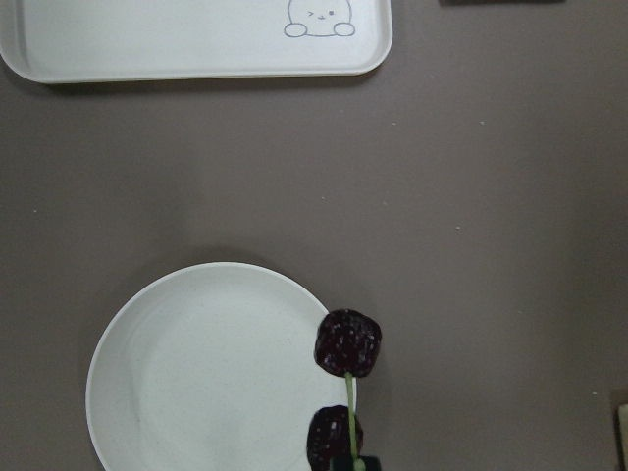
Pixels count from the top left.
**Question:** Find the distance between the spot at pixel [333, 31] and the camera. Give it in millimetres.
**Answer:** Roughly 381 mm from the viewpoint.

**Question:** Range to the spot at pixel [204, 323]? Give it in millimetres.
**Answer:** Roughly 362 mm.

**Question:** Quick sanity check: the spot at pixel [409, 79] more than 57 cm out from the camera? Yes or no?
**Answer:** No

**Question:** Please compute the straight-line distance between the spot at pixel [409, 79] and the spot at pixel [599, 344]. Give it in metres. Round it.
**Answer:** Estimated: 0.29 m.

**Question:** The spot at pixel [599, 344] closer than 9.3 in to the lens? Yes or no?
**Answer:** No

